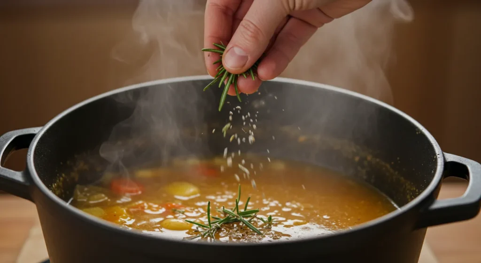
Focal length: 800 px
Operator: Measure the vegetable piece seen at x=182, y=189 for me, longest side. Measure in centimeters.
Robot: approximately 2.4 cm
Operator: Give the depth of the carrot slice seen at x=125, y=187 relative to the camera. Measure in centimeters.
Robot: approximately 56.6 cm
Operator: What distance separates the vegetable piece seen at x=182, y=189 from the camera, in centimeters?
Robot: approximately 56.0 cm
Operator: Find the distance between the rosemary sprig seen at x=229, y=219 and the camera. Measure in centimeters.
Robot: approximately 50.5 cm
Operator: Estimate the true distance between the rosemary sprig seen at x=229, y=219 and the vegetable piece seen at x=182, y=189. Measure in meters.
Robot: approximately 0.066 m
